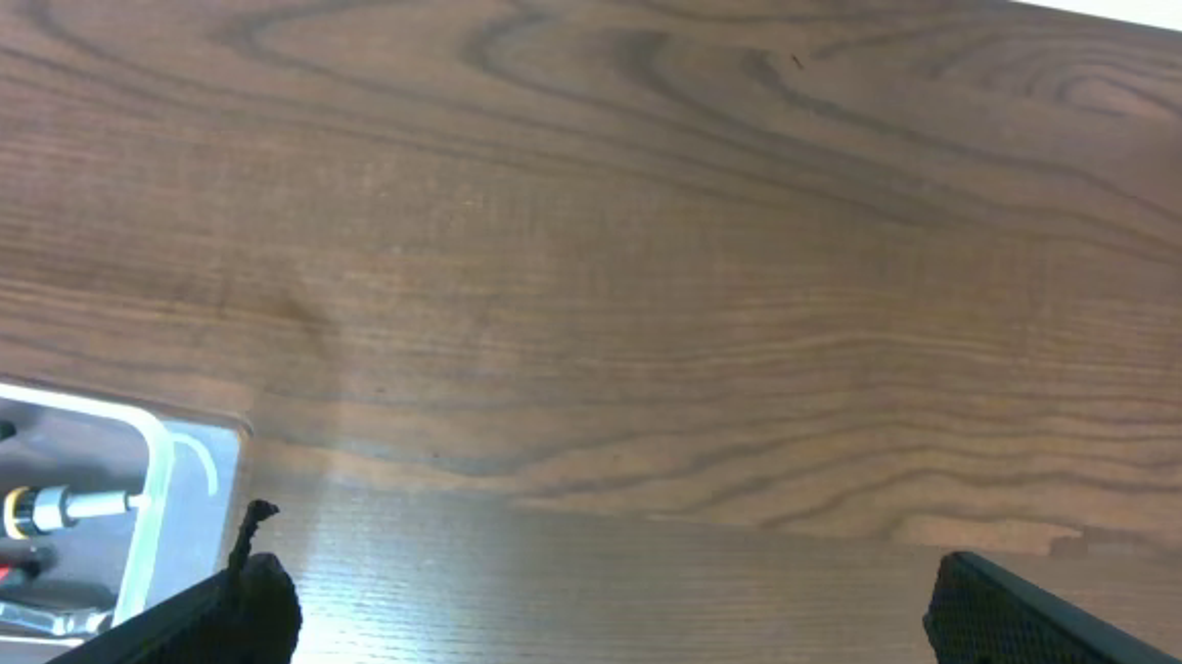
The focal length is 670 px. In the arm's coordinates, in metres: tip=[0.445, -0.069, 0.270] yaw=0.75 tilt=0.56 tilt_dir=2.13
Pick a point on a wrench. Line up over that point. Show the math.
Wrench: pixel (52, 622)
Spot straight below the gripper: (552, 488)
Gap right in the picture ~ -0.258 m
Gap up in the picture ~ -0.069 m
Picture right, in the arm's axes = (cos(yaw), sin(yaw)) = (cos(0.75), sin(0.75)) = (0.732, 0.682)
Picture up, in the arm's axes = (-sin(yaw), cos(yaw)) = (-0.682, 0.732)
Move = gap right * picture right + gap up * picture up = -0.258 * (0.732, 0.682) + (-0.069) * (-0.682, 0.732) = (-0.142, -0.226) m
Target = tip + move = (0.445, -0.069) + (-0.142, -0.226) = (0.303, -0.295) m
Distance to move = sqrt((-0.142)**2 + (-0.226)**2) = 0.267 m
Already lined up (within 0.02 m)? 0.267 >= 0.02, so no
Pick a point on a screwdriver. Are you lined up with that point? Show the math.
Screwdriver: pixel (29, 511)
Spot straight below the gripper: (552, 488)
Gap right in the picture ~ -0.269 m
Gap up in the picture ~ -0.012 m
Picture right, in the arm's axes = (cos(yaw), sin(yaw)) = (cos(0.75), sin(0.75)) = (0.732, 0.682)
Picture up, in the arm's axes = (-sin(yaw), cos(yaw)) = (-0.682, 0.732)
Move = gap right * picture right + gap up * picture up = -0.269 * (0.732, 0.682) + (-0.012) * (-0.682, 0.732) = (-0.189, -0.192) m
Target = tip + move = (0.445, -0.069) + (-0.189, -0.192) = (0.256, -0.261) m
Distance to move = sqrt((-0.189)**2 + (-0.192)**2) = 0.269 m
Lined up (within 0.02 m)? 0.269 >= 0.02, so no
